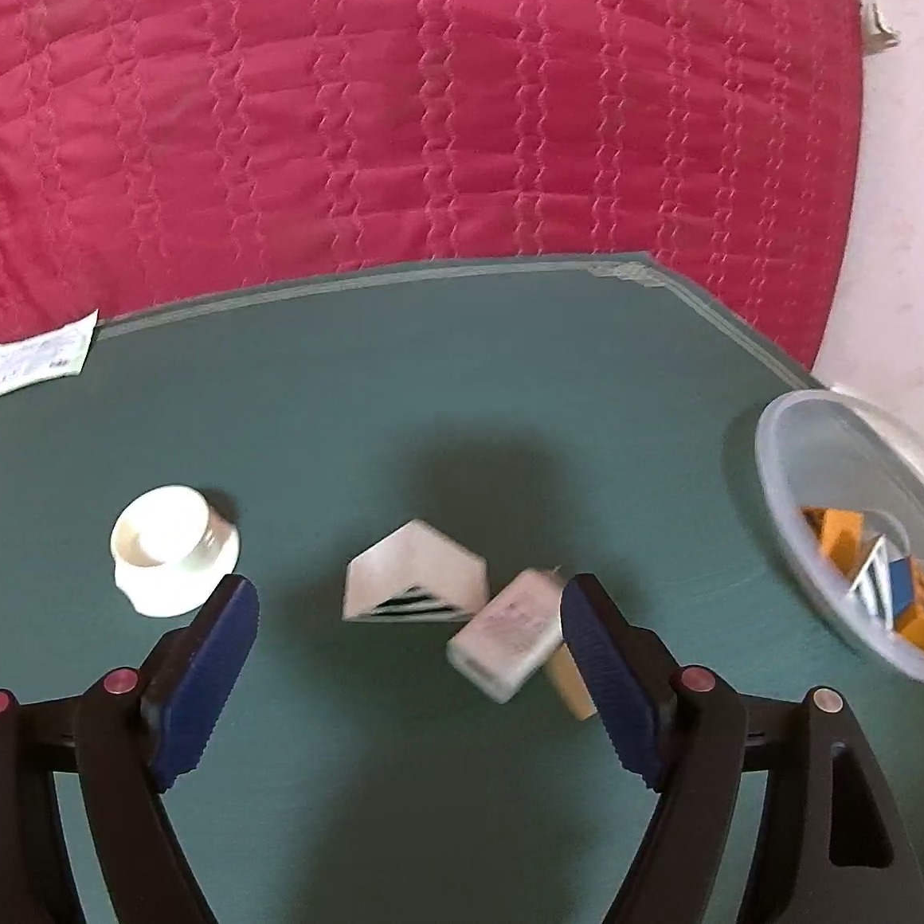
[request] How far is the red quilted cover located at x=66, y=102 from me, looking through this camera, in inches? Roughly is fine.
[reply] 12 in
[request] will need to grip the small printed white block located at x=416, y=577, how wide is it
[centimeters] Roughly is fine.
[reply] 4 cm
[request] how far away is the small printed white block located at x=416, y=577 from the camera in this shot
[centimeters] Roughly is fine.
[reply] 17 cm
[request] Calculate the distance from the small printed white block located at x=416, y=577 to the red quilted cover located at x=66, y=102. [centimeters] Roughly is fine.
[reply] 52 cm
